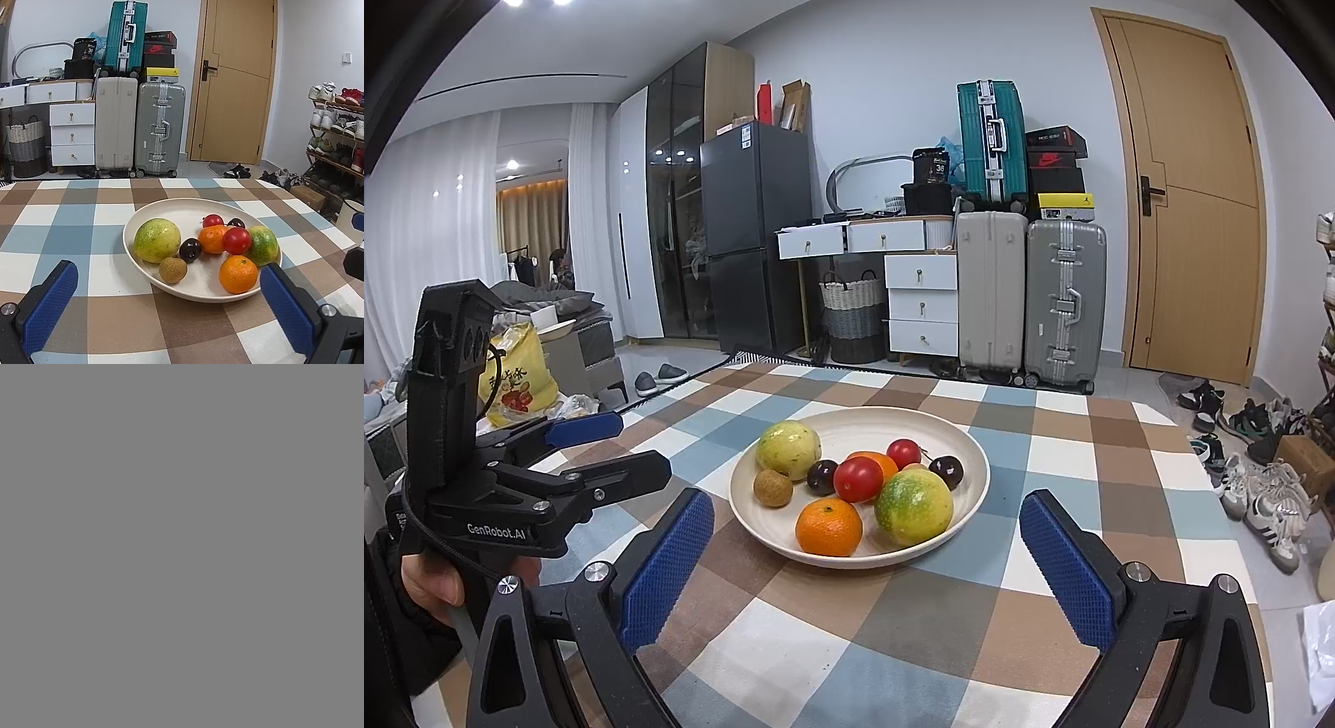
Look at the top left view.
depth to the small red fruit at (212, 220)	33.5 cm.
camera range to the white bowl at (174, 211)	38.8 cm.
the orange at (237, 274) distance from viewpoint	23.0 cm.
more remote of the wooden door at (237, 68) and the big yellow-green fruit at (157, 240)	The wooden door.
